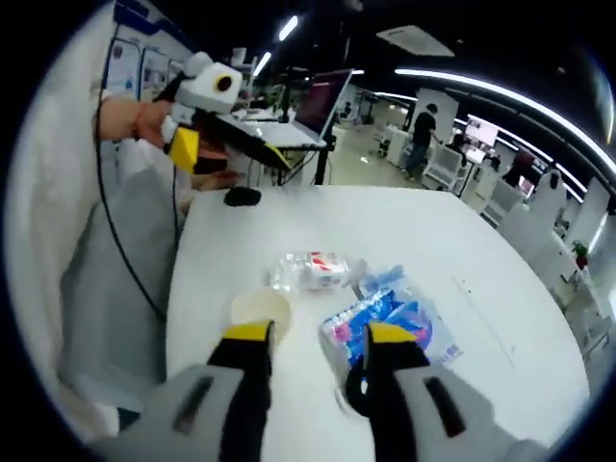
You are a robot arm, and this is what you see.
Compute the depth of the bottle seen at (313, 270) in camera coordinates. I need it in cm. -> Maybe 29.6 cm.
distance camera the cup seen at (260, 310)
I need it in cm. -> About 19.9 cm from the camera.
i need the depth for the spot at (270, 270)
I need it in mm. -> It's roughly 345 mm from the lens.
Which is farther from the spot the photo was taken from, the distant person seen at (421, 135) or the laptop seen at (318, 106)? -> The distant person, I'd say.
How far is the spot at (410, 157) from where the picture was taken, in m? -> That's 3.110 m.
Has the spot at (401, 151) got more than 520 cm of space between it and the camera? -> Nope
